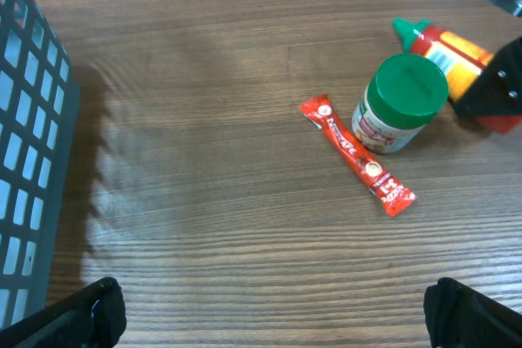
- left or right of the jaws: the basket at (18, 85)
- Left
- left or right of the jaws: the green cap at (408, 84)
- Right
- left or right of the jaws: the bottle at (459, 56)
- Right
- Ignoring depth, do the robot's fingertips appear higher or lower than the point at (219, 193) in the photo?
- Lower
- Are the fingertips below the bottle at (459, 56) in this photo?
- Yes
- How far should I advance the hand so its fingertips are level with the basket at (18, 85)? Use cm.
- 17.7 centimeters
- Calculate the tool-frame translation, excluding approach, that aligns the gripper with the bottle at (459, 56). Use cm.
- 18.8 centimeters right, then 4.1 centimeters up
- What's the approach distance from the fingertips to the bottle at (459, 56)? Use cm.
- 28.8 centimeters
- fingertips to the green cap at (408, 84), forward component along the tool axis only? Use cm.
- 22.1 centimeters
